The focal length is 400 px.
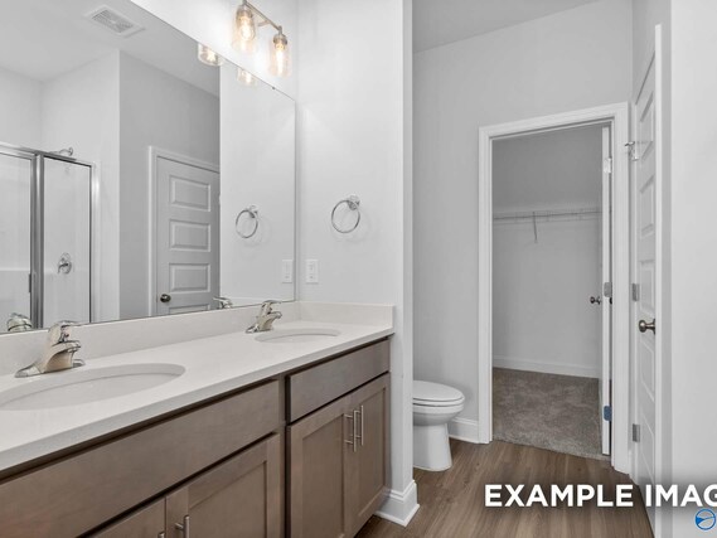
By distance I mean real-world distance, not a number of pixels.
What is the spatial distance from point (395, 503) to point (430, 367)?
1.10m

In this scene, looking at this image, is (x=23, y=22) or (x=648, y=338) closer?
(x=23, y=22)

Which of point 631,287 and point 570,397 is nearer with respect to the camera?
point 631,287

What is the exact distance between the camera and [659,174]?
58.7 inches

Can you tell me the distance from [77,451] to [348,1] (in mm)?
2075

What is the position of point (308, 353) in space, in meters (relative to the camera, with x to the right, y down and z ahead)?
(-0.16, 0.26, 1.26)

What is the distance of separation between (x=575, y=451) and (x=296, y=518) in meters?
1.90

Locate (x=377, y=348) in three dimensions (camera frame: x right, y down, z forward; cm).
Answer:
(8, 34, 170)

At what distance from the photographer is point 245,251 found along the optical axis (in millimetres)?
1884

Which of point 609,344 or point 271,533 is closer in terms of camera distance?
point 271,533

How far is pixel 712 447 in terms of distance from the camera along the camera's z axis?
1.32 metres

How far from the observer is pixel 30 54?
1181 mm

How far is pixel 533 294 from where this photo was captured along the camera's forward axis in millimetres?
4131

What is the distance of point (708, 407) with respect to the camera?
1320 millimetres

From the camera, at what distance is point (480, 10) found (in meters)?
2.42

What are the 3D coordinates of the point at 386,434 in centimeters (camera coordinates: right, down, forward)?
(12, 73, 177)

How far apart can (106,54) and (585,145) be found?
3936 mm

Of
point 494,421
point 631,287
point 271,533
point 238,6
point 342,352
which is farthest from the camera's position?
point 494,421

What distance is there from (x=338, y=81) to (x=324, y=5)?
41 centimetres

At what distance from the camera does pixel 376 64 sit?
1.87m

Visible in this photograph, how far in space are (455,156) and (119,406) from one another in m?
2.43

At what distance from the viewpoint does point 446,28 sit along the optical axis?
2.60m

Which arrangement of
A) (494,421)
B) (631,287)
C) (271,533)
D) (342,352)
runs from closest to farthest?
1. (271,533)
2. (342,352)
3. (631,287)
4. (494,421)
